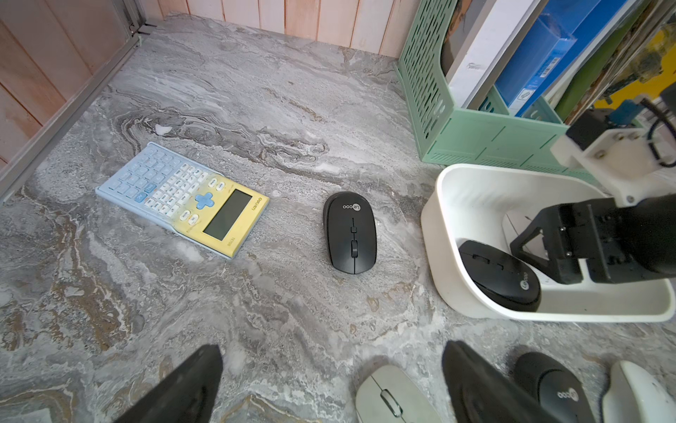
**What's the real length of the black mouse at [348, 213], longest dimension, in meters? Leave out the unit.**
0.089

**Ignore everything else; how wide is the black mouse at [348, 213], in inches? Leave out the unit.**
2.2

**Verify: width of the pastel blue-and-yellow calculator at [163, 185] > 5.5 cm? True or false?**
true

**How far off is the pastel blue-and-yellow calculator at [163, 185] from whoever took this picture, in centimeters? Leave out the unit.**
25.9

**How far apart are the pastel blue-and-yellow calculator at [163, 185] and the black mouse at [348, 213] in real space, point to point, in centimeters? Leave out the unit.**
20.5

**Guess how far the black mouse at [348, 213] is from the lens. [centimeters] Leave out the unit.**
26.5

